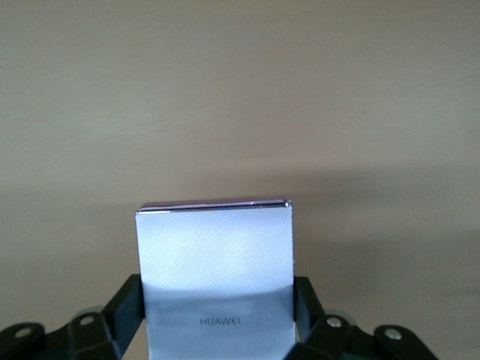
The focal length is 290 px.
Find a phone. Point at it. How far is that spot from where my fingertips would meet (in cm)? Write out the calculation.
Where the fingertips would meet: pixel (222, 286), depth: about 16.4 cm
Phone: pixel (215, 256), depth: about 13.3 cm
Ahead = object depth - fingertip depth = 13.3 - 16.4 = -3.1 cm
Right of the fingertips: about -0.1 cm
Down from the fingertips: about -2.5 cm
Total distance = sqrt(ahead^2 + right^2 + down^2) = sqrt((-3.1)^2 + (-0.1)^2 + (-2.5)^2) = 4.0 cm
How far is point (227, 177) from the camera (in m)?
0.23
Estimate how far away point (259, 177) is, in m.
0.23
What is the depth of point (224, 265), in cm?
13.3
